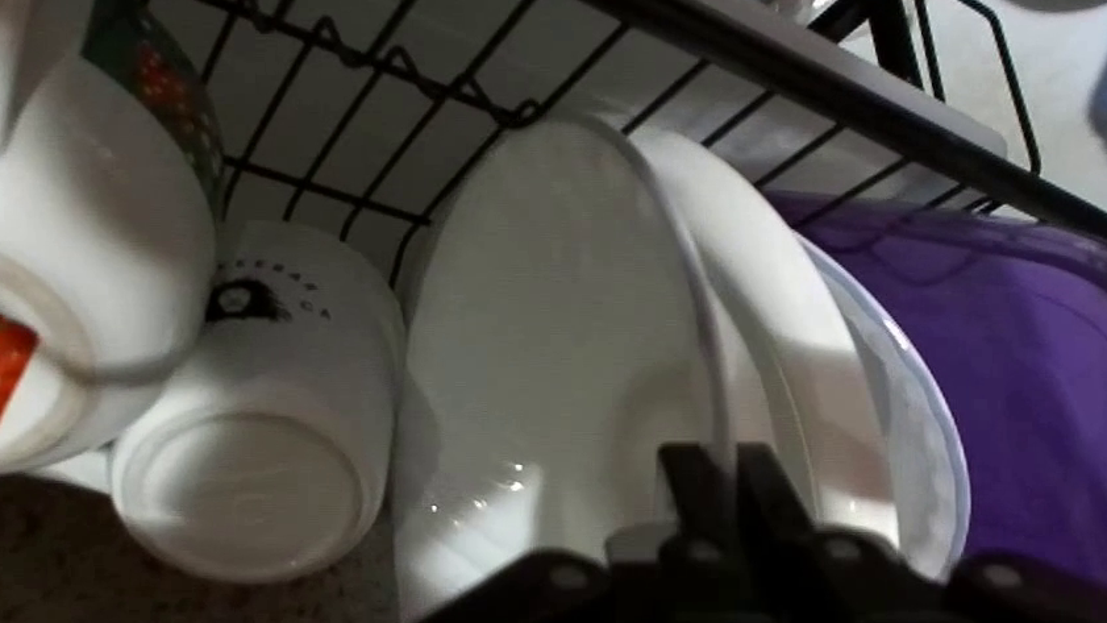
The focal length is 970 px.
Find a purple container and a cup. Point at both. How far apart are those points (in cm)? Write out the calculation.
Purple container: at (1064, 341), depth ≈ 27.1 cm
Cup: at (245, 473), depth ≈ 27.6 cm
Difference in the image plane ≈ 23.4 cm
Depth difference = 27.6 - 27.1 = 0.5 cm
Straight-line distance = √(difference in the image plane² + depth difference²) = √(23.4² + 0.5²) = 23.4 cm
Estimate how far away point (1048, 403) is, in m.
0.298
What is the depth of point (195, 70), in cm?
28.1
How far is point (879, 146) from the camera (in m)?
0.248
